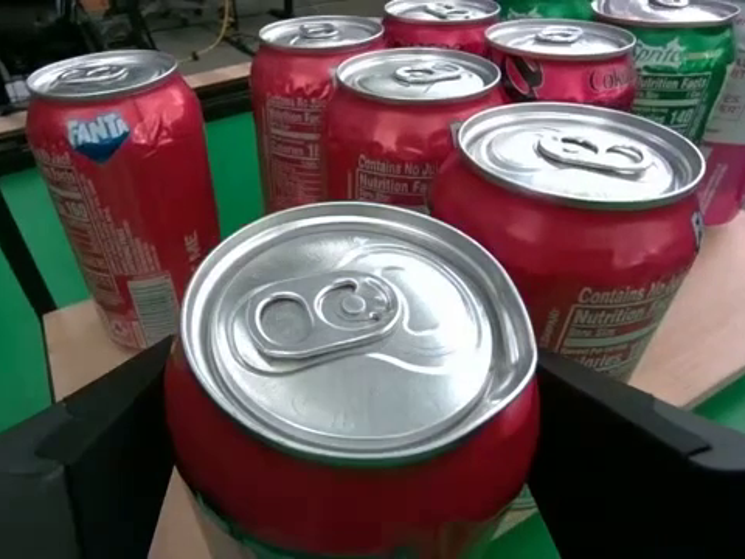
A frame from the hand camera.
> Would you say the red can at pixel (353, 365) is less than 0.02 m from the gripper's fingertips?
no
